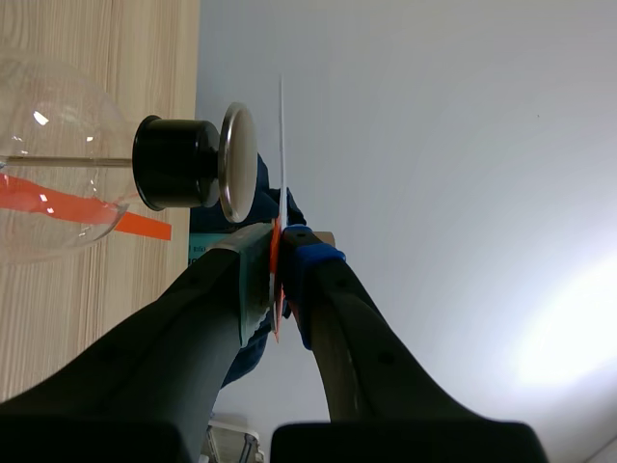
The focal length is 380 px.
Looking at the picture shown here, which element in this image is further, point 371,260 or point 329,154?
point 371,260

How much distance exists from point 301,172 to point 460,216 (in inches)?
20.38

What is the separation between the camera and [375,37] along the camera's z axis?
3.067 ft

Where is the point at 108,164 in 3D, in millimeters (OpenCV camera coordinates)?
(-80, -25, 145)

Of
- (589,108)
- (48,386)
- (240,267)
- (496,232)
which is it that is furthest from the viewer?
(496,232)

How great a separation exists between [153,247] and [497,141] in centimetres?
98.5

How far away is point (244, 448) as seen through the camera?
1892 millimetres

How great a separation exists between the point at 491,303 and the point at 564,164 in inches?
21.96

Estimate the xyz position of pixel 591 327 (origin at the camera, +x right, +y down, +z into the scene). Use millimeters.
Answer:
(1069, 379, 1433)

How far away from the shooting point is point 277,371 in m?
1.723

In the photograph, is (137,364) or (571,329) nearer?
(137,364)

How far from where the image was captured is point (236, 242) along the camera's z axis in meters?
0.108

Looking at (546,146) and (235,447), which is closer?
(546,146)

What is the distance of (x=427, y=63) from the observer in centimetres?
96.4

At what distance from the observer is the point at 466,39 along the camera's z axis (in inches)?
36.50

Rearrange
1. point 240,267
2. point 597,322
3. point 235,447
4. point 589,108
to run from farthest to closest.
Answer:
point 235,447, point 597,322, point 589,108, point 240,267

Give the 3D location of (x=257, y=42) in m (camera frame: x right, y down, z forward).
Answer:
(-0.143, -0.473, 0.951)

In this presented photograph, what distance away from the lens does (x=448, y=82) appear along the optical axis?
3.243ft

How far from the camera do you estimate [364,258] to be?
1.292m

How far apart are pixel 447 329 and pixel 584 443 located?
136.5 cm

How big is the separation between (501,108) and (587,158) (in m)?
0.308

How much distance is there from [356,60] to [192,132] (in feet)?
3.035

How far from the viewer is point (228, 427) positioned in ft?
6.424
